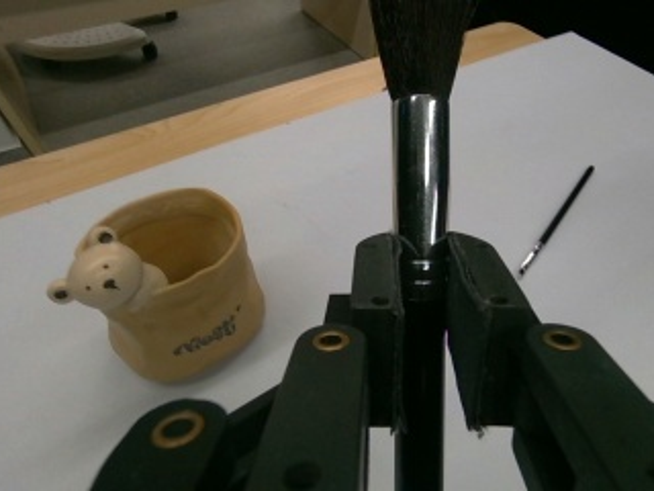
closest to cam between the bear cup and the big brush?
The big brush.
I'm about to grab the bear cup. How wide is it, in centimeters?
Approx. 9.9 centimeters.
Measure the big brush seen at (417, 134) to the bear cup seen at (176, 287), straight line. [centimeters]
Approx. 15.6 centimeters.
